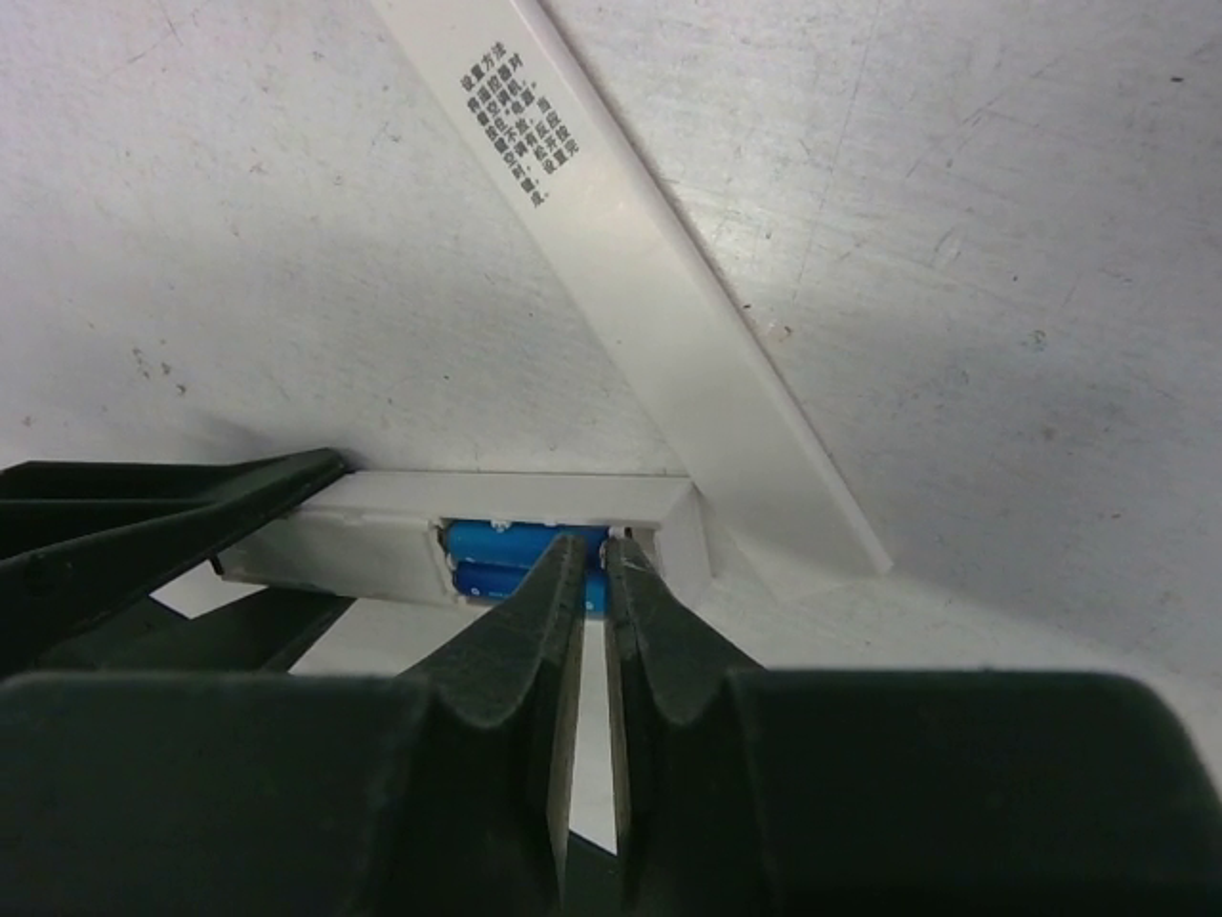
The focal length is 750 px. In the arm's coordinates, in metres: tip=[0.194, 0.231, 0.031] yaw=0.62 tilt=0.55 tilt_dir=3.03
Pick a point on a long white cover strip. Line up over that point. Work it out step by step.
Long white cover strip: pixel (493, 58)
Spot straight below the gripper: (627, 506)
Error right in the image ≈ -0.032 m
Error up in the image ≈ 0.086 m
Image right, in the arm's axes = (cos(yaw), sin(yaw)) = (cos(0.62), sin(0.62)) = (0.814, 0.581)
Image up, in the arm's axes = (-sin(yaw), cos(yaw)) = (-0.581, 0.814)
Move = error right × image right + error up × image up = -0.032 × (0.814, 0.581) + 0.086 × (-0.581, 0.814) = (-0.076, 0.051) m
New position = tip + move = (0.194, 0.231) + (-0.076, 0.051) = (0.118, 0.282) m
Distance to move = √((-0.076)² + 0.051²) = 0.092 m
Lined up before the move (within 0.02 m)? 0.092 ≥ 0.02, so no
